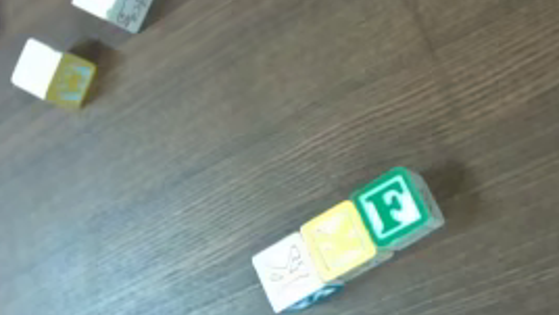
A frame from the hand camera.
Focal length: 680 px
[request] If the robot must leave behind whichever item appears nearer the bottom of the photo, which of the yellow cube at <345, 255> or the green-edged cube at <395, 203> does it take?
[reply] the green-edged cube
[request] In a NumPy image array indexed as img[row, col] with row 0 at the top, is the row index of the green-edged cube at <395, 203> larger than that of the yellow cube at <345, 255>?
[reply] no
